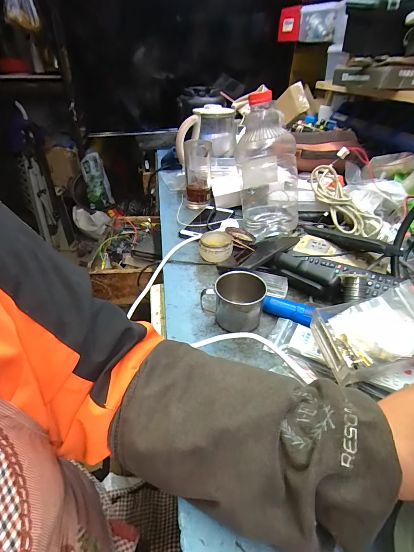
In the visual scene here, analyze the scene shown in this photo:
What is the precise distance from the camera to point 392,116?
28.33 inches

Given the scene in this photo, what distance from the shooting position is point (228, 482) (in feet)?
0.665

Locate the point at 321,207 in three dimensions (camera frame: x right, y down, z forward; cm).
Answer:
(25.4, -15.2, 64.5)

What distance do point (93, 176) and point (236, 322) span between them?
188.2 cm

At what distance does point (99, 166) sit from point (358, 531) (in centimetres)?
210.9

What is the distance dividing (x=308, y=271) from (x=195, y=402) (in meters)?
0.290

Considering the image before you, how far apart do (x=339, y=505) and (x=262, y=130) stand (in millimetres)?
516

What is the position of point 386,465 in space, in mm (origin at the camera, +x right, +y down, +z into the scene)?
(110, 116, 177)

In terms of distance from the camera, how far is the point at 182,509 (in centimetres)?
24.4

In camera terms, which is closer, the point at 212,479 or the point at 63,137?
the point at 212,479

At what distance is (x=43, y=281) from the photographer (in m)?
0.220

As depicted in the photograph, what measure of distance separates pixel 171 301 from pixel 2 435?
11.47 inches

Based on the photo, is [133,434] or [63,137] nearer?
[133,434]

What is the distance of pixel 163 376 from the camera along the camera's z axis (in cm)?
25.1

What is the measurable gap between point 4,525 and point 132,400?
0.102 metres

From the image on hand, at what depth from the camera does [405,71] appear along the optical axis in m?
0.616

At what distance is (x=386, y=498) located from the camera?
0.173 m

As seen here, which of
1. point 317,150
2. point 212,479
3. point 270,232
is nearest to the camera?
point 212,479

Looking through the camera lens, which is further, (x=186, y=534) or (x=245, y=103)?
(x=245, y=103)

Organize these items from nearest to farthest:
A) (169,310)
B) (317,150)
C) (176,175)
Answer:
(169,310), (317,150), (176,175)

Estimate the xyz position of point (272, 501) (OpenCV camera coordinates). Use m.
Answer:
(0.045, 0.155, 0.200)

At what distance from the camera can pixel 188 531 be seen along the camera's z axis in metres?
0.234

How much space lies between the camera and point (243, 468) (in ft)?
0.659
